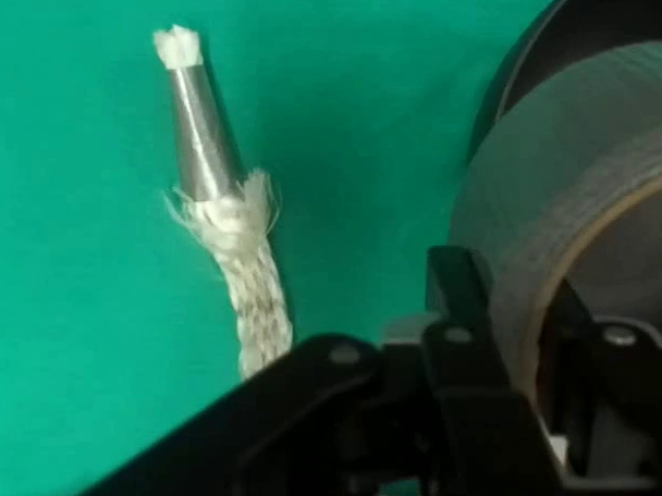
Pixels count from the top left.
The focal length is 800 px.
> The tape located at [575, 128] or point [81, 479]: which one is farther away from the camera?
Point [81, 479]
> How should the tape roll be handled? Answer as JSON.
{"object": "tape roll", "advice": "Grip it firmly by the rim without crushing the core."}
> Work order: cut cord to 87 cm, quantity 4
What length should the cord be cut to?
87 cm
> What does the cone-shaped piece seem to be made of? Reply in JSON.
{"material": "metal"}
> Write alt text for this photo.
A frayed pale cord with a tapered tip lies on a green surface near a roll of tape and a black gripper.
